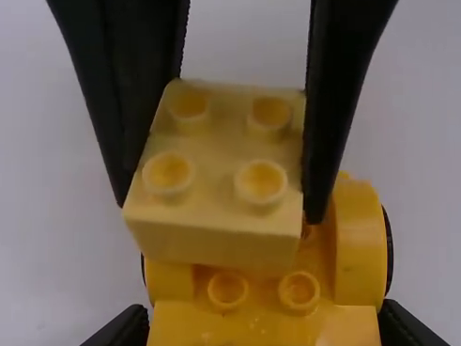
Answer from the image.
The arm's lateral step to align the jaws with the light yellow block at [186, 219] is 1.4 cm left.
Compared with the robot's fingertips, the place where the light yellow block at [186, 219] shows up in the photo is higher.
